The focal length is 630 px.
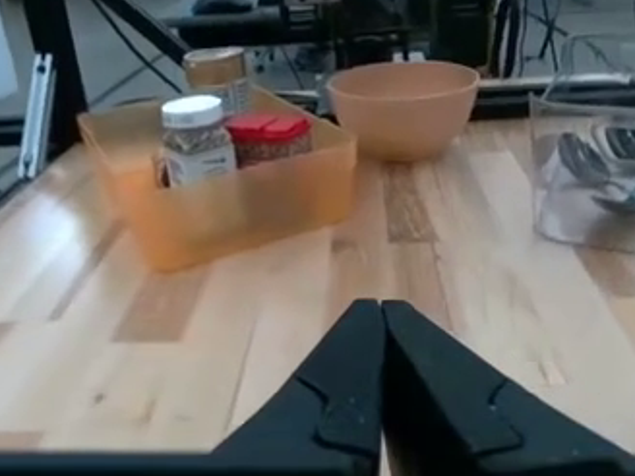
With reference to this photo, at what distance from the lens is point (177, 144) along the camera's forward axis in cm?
46.6

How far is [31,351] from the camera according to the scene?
39.2 centimetres

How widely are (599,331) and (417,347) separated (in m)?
0.325

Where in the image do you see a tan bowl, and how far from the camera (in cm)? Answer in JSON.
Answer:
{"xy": [403, 103], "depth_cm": 56.5}

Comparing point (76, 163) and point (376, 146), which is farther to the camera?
point (76, 163)

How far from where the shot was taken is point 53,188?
634 mm

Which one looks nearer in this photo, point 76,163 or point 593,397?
point 593,397

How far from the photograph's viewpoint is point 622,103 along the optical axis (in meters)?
0.711

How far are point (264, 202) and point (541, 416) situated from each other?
418mm

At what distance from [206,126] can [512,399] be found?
1.375 ft

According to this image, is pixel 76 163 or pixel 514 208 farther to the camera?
pixel 76 163

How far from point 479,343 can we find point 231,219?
20.3 cm

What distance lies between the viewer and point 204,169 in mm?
471

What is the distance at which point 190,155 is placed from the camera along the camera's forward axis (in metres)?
0.464

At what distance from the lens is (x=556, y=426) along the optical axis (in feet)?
0.211

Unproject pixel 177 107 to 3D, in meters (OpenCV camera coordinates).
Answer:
(-0.104, -0.097, 0.465)

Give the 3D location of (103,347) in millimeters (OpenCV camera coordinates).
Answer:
(-132, 67, 391)

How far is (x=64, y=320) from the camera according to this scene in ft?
1.379
